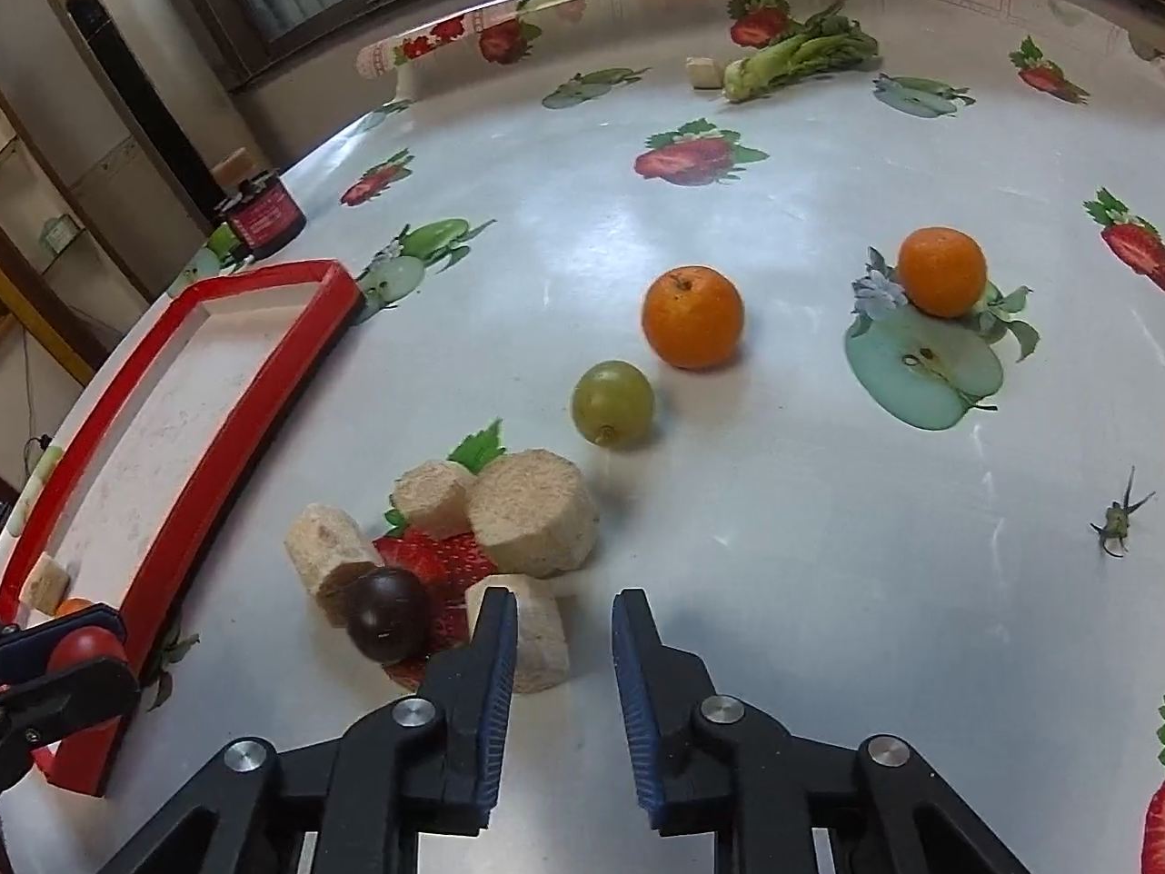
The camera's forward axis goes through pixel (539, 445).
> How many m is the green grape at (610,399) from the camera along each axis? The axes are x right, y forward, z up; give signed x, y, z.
(0.016, 0.166, 0.019)
